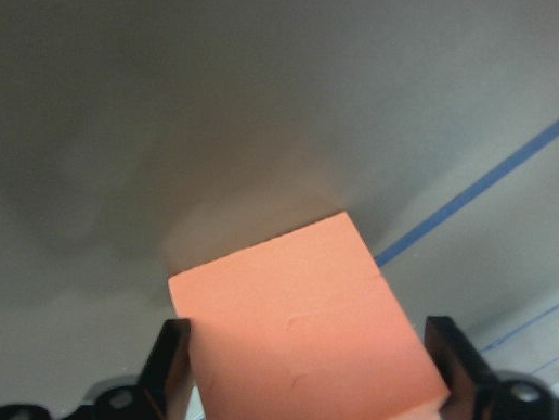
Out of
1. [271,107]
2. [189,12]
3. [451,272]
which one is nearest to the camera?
[189,12]

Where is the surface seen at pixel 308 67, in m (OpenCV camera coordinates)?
(0.007, -0.034, 0.120)

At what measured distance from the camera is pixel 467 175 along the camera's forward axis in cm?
18.5

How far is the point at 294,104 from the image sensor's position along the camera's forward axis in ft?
0.419

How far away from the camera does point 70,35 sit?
0.309 ft

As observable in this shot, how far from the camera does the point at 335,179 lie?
0.159 m

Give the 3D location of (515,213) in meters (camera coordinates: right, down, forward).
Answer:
(0.103, 0.001, 0.224)

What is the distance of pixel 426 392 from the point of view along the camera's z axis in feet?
0.412

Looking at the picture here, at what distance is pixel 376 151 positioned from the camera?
15.5 cm

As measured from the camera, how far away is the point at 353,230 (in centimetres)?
16.4

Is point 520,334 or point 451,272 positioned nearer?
point 451,272

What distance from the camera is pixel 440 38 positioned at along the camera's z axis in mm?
127

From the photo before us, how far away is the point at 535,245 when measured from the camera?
0.264 metres

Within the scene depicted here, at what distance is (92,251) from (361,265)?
79 millimetres

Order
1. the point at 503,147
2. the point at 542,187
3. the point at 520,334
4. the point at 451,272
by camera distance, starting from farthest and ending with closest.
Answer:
the point at 520,334 > the point at 451,272 > the point at 542,187 > the point at 503,147

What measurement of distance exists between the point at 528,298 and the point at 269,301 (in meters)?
0.253

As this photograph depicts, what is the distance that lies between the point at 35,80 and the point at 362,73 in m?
0.075

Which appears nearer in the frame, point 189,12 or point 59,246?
point 189,12

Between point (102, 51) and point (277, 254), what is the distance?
8.5cm

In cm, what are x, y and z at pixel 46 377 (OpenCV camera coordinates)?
(-9.1, 6.5, 19.6)

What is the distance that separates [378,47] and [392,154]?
1.73 inches

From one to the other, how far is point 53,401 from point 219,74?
174mm

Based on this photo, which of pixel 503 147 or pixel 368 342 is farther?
pixel 503 147
